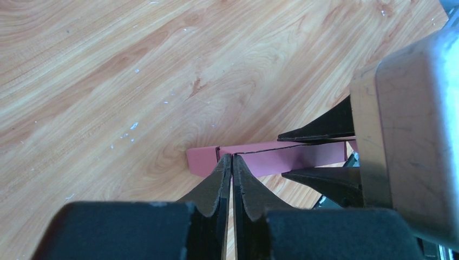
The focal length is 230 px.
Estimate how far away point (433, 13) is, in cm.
44.3
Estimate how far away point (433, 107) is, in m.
0.041
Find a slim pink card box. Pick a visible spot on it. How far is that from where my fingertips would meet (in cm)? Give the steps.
Where the fingertips would meet: pixel (231, 159), depth ≈ 14.9 cm
Slim pink card box: pixel (274, 157), depth ≈ 17.8 cm
Ahead = object depth − fingertip depth = 17.8 − 14.9 = 2.9 cm
Right of the fingertips ≈ 3.3 cm
Down from the fingertips ≈ 0.2 cm
Distance = √(ahead² + right² + down²) = √(2.9² + 3.3² + 0.2²) = 4.4 cm
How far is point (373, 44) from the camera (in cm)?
36.6
